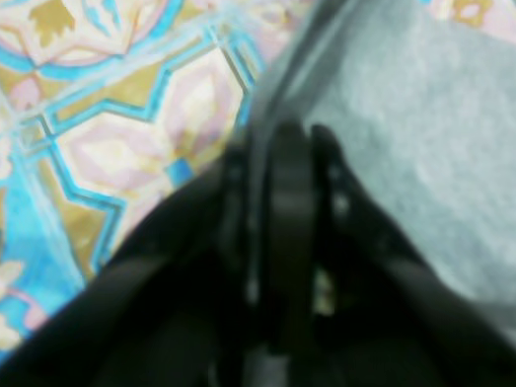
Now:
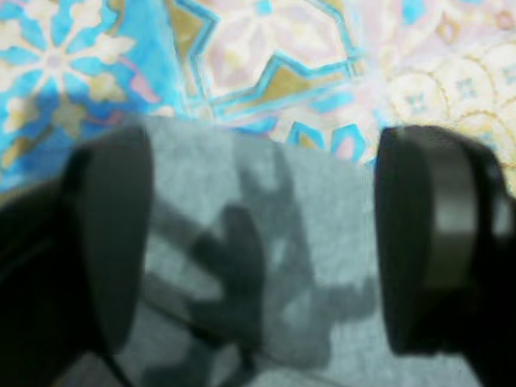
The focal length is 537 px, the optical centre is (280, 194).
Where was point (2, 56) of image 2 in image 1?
out of view
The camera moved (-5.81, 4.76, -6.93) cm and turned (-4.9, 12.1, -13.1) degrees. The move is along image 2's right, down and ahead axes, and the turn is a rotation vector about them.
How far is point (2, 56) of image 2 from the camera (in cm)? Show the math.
In image 1: out of view, so can't triangulate
Estimated depth ~ 20.5 cm
